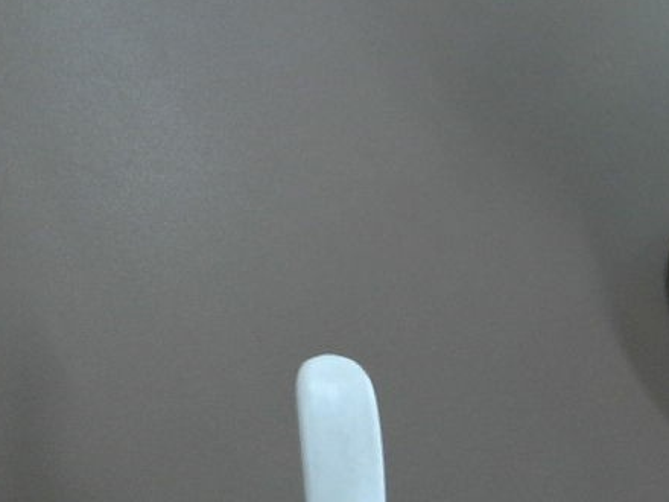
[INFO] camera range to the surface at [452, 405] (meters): 0.287
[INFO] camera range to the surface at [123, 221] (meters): 0.274
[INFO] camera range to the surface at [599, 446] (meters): 0.300
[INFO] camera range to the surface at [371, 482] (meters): 0.135
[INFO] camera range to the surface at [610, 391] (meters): 0.313
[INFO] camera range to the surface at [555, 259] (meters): 0.332
